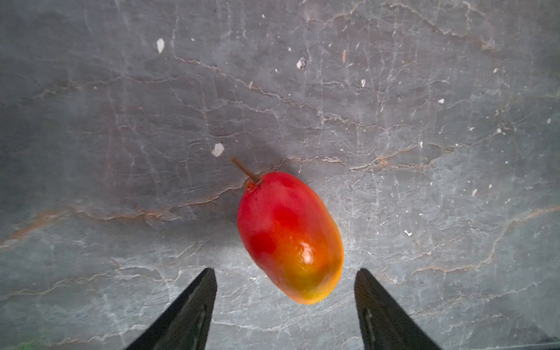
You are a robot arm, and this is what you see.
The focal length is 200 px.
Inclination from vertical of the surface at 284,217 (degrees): 60 degrees
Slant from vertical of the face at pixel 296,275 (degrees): 68 degrees
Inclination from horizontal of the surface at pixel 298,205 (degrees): 43 degrees
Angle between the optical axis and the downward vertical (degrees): 17 degrees
